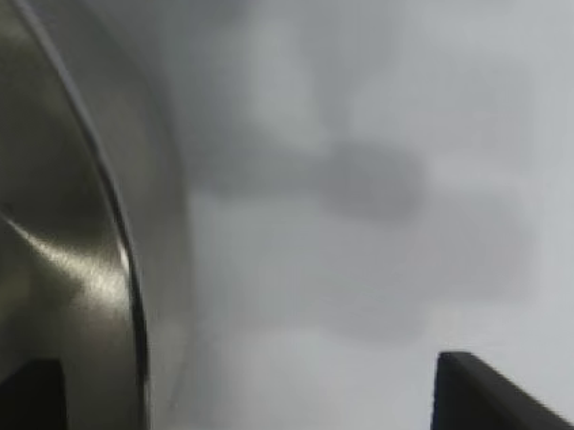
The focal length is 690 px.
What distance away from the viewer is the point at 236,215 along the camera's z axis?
0.663 feet

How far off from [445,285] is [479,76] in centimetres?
5.5

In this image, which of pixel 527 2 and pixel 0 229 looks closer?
pixel 527 2

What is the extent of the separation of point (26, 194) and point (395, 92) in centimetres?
11.4

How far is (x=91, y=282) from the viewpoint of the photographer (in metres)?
0.21

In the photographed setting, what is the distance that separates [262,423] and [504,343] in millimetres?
74

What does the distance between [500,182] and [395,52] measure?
43 millimetres

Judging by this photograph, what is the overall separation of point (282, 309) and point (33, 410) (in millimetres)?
109

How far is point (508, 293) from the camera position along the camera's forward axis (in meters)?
0.18

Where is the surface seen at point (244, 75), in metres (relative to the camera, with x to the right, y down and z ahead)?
(-0.012, -0.039, 0.196)

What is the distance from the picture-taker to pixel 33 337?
0.706ft

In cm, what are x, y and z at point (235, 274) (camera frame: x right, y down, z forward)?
(-1.5, 1.8, 20.5)

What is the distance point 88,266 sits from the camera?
0.692ft

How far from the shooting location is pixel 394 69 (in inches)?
7.31

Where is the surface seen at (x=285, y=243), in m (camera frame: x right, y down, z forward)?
(0.000, 0.008, 0.199)

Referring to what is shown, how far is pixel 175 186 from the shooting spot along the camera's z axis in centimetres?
20.4

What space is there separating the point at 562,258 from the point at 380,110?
0.06 metres

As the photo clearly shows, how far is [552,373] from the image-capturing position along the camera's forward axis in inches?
7.27

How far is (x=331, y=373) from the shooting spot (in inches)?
7.91
